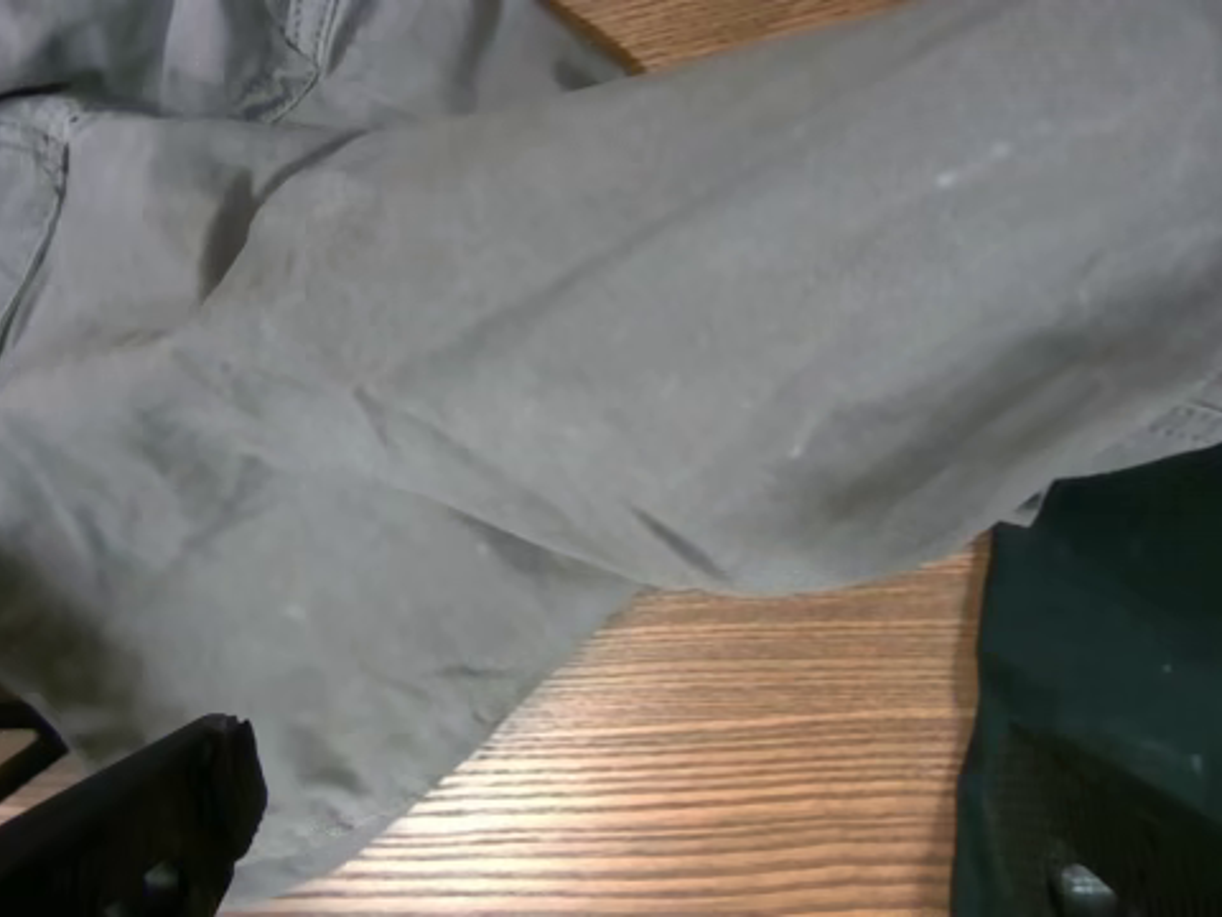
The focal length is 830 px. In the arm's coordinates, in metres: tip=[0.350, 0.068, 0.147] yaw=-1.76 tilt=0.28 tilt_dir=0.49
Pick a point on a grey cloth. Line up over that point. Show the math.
Grey cloth: at (408, 347)
Where the gripper would land: (715, 478)
Offset right in the image: about -0.089 m
Offset up in the image: about 0.034 m
Image right, in the arm's axes = (cos(yaw), sin(yaw)) = (cos(-1.76), sin(-1.76)) = (-0.188, -0.982)
Image up, in the arm's axes = (-sin(yaw), cos(yaw)) = (0.982, -0.188)
Move = offset right * image right + offset up * image up = -0.089 * (-0.188, -0.982) + 0.034 * (0.982, -0.188) = (0.050, 0.081) m
Goal = tip + move = (0.350, 0.068) + (0.050, 0.081) = (0.400, 0.149) m
Distance to move = sqrt(0.050^2 + 0.081^2) = 0.095 m
Lined up before moving (within 0.02 m)? 0.095 >= 0.02, so no
